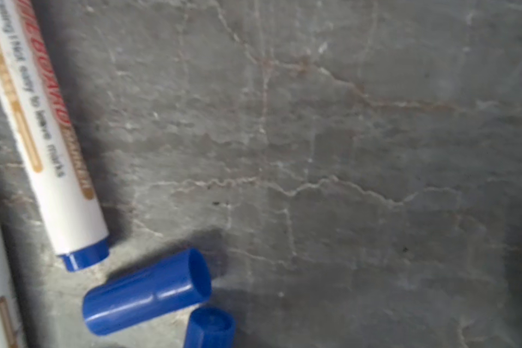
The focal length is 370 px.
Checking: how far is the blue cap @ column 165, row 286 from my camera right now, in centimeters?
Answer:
about 9.4 cm
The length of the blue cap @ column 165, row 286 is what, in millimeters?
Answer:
about 36 mm
